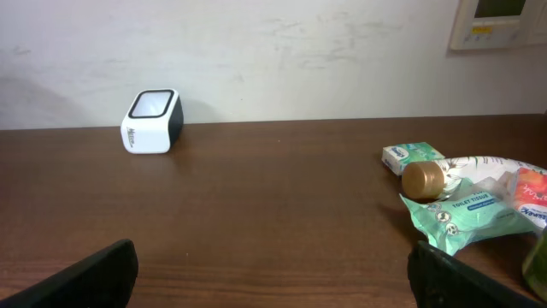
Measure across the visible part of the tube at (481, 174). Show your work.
Real size ~ 18.7 cm
Endpoints: (403, 182), (541, 168)
Apparent size = sqrt((541 - 403)**2 + (182 - 168)**2) = 139 px
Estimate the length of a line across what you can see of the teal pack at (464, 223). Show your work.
Real size ~ 12.1 cm
Endpoints: (414, 226), (526, 220)
Apparent size = sqrt((526 - 414)**2 + (226 - 220)**2) = 112 px
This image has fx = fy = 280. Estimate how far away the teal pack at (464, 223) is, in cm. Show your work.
Distance = focal length * real size / apparent size = 280 * 12.1 / 112 = 30.2 cm
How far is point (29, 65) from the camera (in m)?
0.593
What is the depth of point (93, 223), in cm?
36.3
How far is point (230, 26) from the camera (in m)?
0.544
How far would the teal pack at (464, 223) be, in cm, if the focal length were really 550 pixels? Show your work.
Distance = focal length * real size / apparent size = 550 * 12.1 / 112 = 59.4 cm
